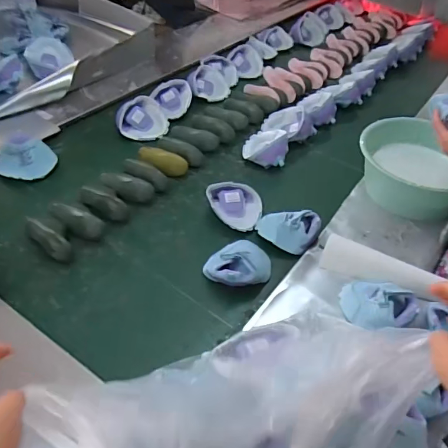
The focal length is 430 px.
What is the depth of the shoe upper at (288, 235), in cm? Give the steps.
Edge pixels: (255, 228), (321, 228)
Physical span ≈ 14.4 cm
Apparent span = 321 − 255 = 66 px
Distance = focal length × physical span / apparent span = 430 × 14.4 / 66 = 93.8 cm
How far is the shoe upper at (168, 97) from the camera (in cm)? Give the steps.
Edge pixels: (162, 83), (186, 113)
Physical span ≈ 11.5 cm
Apparent span = √((186 − 162)² + (113 − 83)²) = 38 px
Distance = focal length × physical span / apparent span = 430 × 11.5 / 38 = 130.1 cm
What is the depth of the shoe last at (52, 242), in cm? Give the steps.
Edge pixels: (26, 217), (70, 260)
Physical span ≈ 12.6 cm
Apparent span = √((70 − 26)² + (260 − 217)²) = 62 px
Distance = focal length × physical span / apparent span = 430 × 12.6 / 62 = 87.4 cm
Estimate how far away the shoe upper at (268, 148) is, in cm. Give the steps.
Edge pixels: (242, 148), (288, 148)
Physical span ≈ 12.7 cm
Apparent span = 288 − 242 = 46 px
Distance = focal length × physical span / apparent span = 430 × 12.7 / 46 = 118.7 cm
